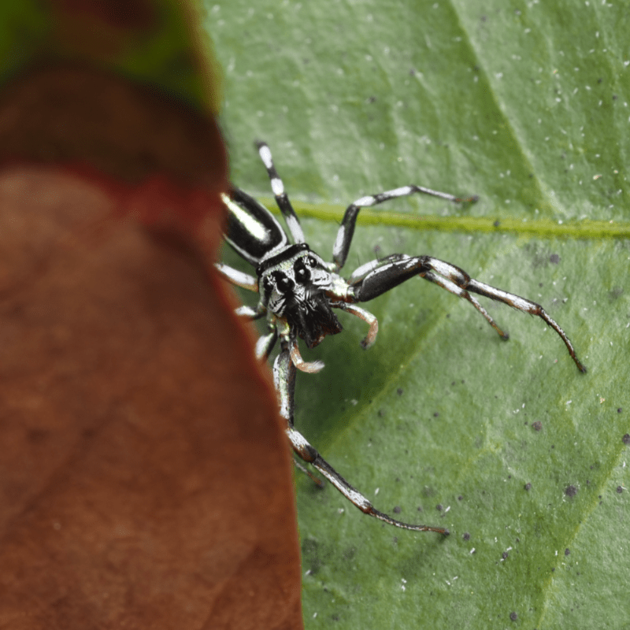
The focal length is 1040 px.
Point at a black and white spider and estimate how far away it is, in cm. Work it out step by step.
Position in the image: (327, 290)
Edges: (223, 199), (585, 369)
Span in pixels = √((585 − 223)² + (369 − 199)²) = 400 px
True span ≈ 1.3 cm
Distance from the camera = focal length × true span / span in pixels = 1040 × 1.3 / 400 = 3.4 cm
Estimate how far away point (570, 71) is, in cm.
3.2
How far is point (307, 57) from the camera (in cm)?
3.4
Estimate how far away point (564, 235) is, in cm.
3.1
